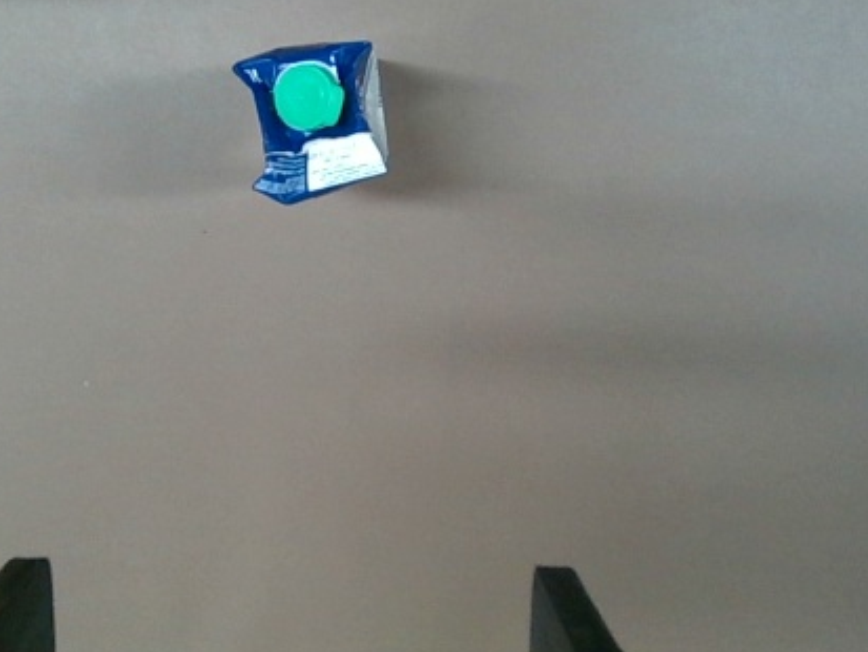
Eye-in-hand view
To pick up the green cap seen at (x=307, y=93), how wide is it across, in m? 0.033 m
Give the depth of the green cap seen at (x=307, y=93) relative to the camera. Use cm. 38.4 cm
